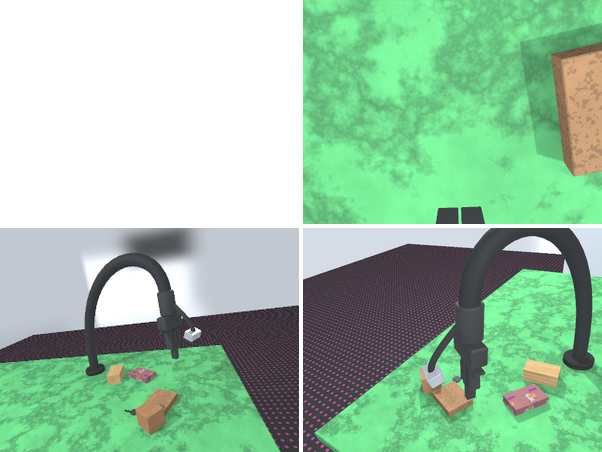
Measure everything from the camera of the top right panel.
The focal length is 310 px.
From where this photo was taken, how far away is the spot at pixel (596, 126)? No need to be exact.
~18 centimeters.

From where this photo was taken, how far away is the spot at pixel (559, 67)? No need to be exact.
~18 centimeters.

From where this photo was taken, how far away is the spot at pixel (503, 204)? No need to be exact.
~23 centimeters.

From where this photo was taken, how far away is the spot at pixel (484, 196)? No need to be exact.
~23 centimeters.

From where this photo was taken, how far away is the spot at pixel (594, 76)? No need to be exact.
~17 centimeters.

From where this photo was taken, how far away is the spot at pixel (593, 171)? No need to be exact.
~19 centimeters.

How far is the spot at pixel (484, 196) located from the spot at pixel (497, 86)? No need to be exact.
~8 centimeters.

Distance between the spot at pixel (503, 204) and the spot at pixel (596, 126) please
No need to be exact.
~9 centimeters.

